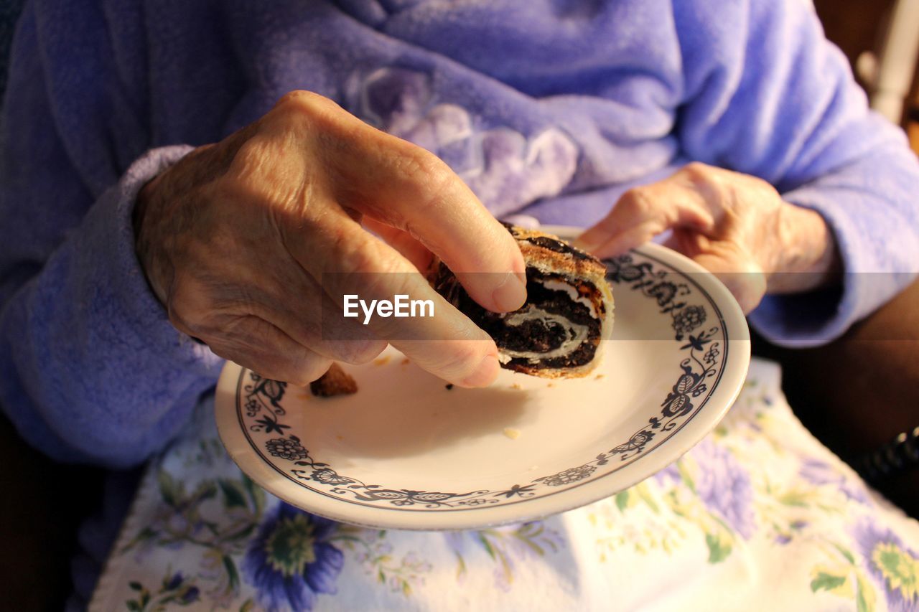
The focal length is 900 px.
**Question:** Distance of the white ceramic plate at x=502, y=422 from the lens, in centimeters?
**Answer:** Maybe 34.6 cm.

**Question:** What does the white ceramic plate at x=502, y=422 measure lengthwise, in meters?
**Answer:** I make the white ceramic plate at x=502, y=422 about 0.190 m.

